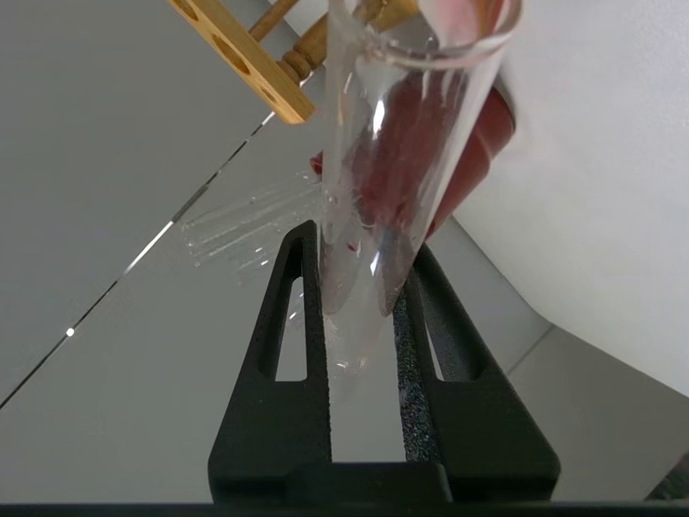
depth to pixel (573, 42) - 18.1 centimetres
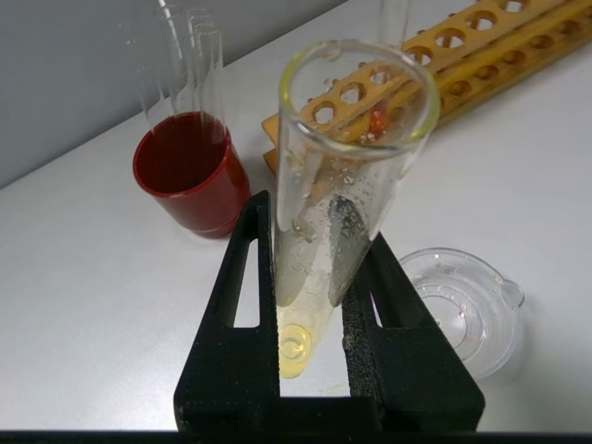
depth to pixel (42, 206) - 42.7 centimetres
